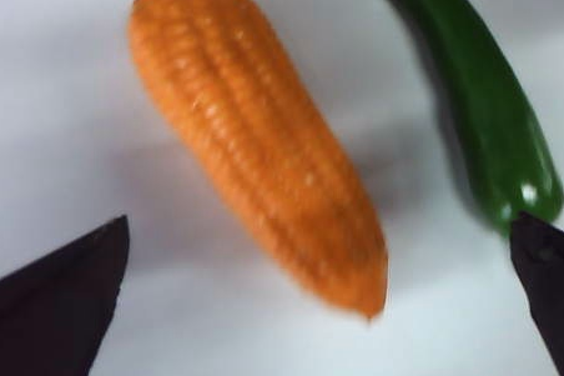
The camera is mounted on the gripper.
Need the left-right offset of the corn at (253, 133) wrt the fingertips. 2.1 cm to the left
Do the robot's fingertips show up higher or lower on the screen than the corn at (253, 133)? lower
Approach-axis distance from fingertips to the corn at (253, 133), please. 4.8 cm
